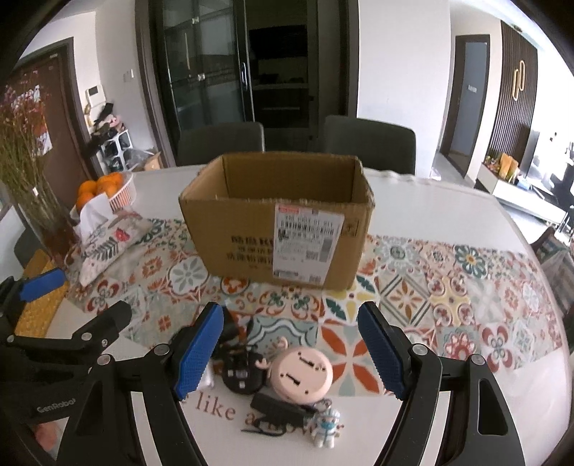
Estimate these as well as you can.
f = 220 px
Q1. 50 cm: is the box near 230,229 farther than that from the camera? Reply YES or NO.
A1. NO

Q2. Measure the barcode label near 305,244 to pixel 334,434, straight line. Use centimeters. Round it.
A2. 23 cm

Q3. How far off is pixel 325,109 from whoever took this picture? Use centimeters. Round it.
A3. 137 cm

